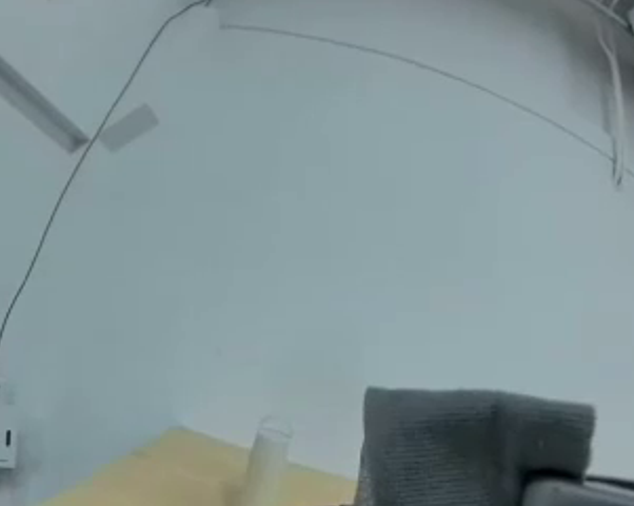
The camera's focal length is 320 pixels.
From the lens, the spot at (199, 213) is about 941 mm away.
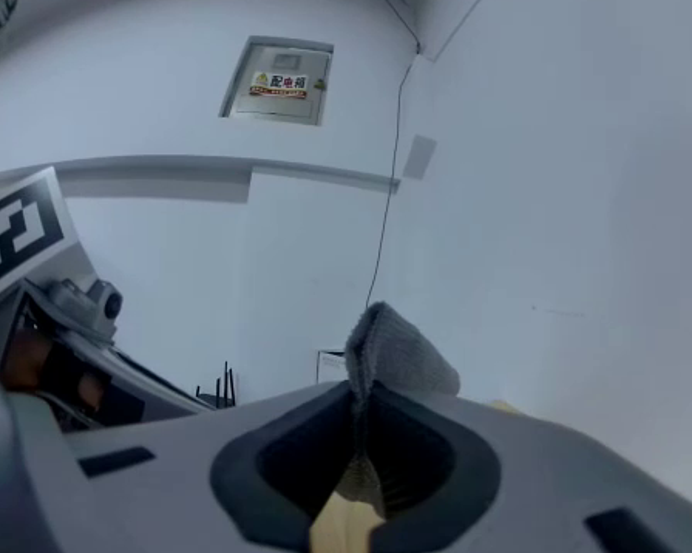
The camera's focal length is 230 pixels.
From the lens, the spot at (189, 161) is about 891 mm away.
